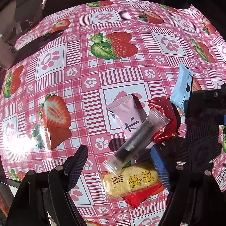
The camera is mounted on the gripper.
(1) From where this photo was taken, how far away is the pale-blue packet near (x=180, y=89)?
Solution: 15.8 cm
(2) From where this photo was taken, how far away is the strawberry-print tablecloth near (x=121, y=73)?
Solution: 16.8 cm
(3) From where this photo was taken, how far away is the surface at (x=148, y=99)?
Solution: 16.2 cm
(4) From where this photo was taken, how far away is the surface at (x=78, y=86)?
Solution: 16.4 cm
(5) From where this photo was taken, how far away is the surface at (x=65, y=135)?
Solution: 15.2 cm
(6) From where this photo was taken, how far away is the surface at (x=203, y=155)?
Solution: 14.5 cm
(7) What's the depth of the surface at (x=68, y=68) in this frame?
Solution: 17.0 cm
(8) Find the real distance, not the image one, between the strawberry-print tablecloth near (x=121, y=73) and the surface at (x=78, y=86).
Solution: 7.4 cm
